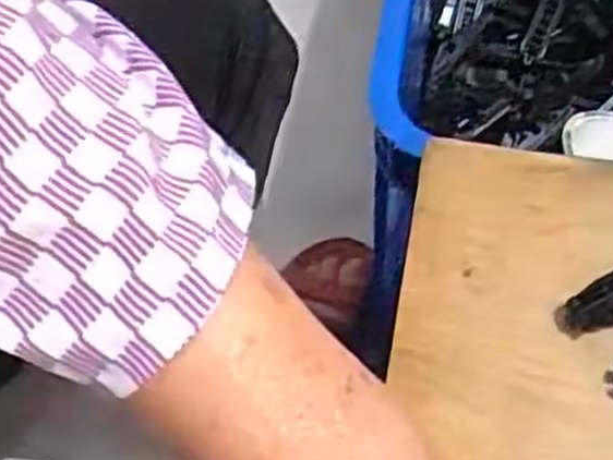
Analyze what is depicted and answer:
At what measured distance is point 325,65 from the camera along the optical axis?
1058 millimetres

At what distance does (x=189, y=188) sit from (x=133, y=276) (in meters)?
0.027

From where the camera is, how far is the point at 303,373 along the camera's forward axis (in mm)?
218

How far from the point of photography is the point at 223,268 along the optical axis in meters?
0.220

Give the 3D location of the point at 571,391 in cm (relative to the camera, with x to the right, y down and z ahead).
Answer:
(10.4, 6.4, 33.6)

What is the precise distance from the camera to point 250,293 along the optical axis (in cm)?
22.4

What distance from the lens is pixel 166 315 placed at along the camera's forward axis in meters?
0.212

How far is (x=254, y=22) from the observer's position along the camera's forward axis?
1.210 ft

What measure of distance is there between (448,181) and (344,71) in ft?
2.263

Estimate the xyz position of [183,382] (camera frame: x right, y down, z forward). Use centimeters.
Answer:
(-3.0, 3.7, 21.3)

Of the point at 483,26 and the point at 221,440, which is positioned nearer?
the point at 221,440

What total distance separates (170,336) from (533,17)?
56.0 cm

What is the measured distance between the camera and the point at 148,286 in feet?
0.696

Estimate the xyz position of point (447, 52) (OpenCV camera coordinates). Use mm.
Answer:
(118, -148, 722)

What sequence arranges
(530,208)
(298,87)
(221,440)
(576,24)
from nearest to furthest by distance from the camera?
(221,440) → (530,208) → (576,24) → (298,87)

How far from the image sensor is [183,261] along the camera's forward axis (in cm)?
21.5

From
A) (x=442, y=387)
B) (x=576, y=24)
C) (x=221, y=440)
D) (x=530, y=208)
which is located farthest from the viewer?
(x=576, y=24)

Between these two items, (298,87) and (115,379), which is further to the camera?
(298,87)

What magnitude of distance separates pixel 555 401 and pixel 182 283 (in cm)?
18.4

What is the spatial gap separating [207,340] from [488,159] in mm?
214

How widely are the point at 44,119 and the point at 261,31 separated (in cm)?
17.6

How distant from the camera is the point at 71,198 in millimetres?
213

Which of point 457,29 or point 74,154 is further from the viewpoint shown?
point 457,29
